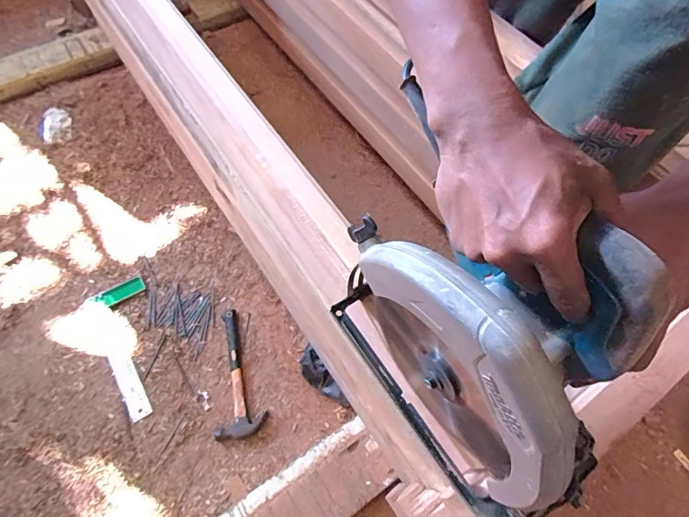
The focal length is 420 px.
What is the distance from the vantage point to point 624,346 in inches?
9.29

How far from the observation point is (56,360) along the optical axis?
0.921 m

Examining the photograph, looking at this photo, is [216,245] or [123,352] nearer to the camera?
[123,352]

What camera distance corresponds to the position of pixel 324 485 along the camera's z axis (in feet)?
2.532

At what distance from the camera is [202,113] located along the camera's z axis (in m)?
0.663

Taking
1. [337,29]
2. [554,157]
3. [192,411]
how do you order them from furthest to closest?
1. [337,29]
2. [192,411]
3. [554,157]

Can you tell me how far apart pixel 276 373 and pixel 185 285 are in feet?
1.035

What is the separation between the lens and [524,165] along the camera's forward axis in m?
0.230

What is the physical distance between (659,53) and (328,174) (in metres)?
0.864

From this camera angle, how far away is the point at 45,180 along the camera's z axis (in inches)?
45.42

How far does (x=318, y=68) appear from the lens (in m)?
1.220

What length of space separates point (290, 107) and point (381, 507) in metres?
1.128

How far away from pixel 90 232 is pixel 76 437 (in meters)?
0.506

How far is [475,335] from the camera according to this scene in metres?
0.222

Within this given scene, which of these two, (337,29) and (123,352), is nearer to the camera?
(123,352)

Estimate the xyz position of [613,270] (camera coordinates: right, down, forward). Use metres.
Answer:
(0.141, 0.006, 0.220)

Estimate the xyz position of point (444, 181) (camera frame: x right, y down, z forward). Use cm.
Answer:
(6.5, -5.0, 27.1)

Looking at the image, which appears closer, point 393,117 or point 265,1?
point 393,117

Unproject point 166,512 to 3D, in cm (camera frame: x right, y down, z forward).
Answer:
(-33.5, 47.7, 78.8)

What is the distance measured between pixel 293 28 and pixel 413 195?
0.597m

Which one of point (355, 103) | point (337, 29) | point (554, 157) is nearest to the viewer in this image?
point (554, 157)

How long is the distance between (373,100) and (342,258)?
2.566 feet

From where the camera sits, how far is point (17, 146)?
120.4cm
